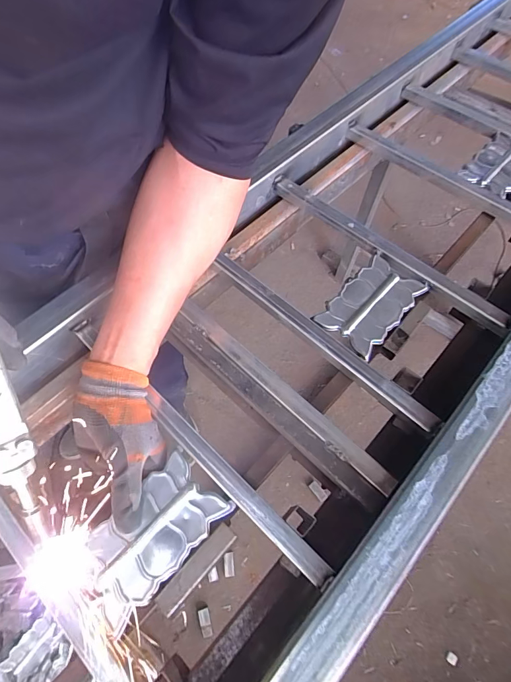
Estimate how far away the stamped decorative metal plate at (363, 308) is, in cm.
45.6
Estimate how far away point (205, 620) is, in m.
0.952
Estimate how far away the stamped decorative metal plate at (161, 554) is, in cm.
34.5
